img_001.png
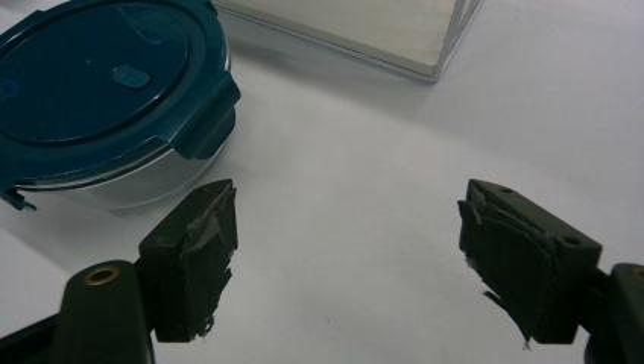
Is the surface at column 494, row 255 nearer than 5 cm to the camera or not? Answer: No.
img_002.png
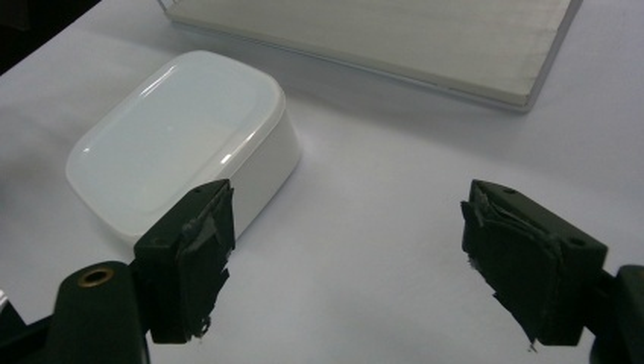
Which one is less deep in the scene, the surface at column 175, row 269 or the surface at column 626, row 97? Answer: surface at column 175, row 269
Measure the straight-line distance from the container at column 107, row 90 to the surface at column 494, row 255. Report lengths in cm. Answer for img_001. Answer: 18.6
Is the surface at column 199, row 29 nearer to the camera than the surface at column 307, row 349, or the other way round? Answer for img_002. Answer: surface at column 307, row 349
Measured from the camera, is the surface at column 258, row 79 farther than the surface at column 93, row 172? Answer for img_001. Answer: Yes.
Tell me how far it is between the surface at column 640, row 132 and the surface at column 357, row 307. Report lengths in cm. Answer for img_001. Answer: 22.2
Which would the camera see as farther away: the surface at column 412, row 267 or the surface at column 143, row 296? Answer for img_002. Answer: surface at column 412, row 267
